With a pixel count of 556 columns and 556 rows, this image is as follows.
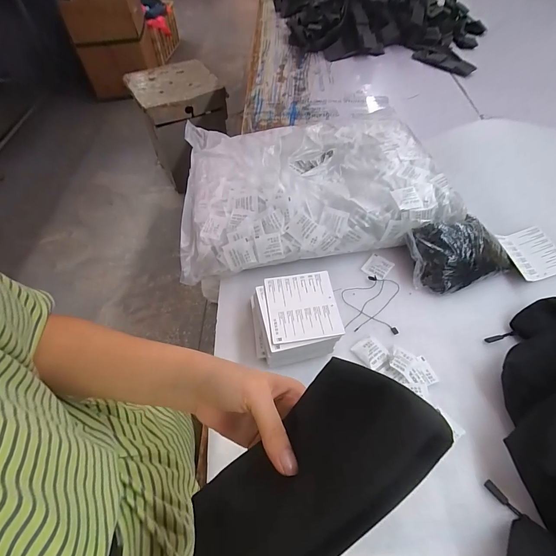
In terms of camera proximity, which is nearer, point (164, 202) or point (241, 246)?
point (241, 246)

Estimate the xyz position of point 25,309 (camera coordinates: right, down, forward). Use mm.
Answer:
(-219, 27, 282)

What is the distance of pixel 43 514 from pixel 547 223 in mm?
767

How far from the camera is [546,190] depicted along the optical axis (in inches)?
24.00

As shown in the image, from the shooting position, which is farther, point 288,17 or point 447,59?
point 288,17

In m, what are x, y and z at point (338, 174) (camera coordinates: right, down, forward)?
(0.100, -0.171, 0.537)

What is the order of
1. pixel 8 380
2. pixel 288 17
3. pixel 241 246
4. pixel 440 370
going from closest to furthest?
pixel 8 380 → pixel 440 370 → pixel 241 246 → pixel 288 17

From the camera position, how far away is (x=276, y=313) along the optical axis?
42.3 centimetres

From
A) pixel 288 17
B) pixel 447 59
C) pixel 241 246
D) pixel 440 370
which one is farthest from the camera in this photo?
pixel 288 17

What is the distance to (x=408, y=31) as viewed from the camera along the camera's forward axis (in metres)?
1.064

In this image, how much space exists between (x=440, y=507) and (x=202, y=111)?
1.773 meters

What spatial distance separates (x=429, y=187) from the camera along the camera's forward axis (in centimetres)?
51.9

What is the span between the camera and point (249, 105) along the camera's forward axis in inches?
34.90

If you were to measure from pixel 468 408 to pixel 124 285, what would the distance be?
4.973ft

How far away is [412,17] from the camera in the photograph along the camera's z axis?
3.376 ft

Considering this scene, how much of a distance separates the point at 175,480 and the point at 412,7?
4.601 feet

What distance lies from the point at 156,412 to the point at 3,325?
0.692 ft

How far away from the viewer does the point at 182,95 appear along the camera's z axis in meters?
1.595

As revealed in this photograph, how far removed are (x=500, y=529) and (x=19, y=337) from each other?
0.488 m

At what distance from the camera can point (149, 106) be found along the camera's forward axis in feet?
4.993

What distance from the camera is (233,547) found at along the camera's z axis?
204 millimetres

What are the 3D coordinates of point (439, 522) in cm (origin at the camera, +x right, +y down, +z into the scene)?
(16.9, 25.6, 34.2)

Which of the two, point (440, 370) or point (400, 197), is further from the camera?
point (400, 197)
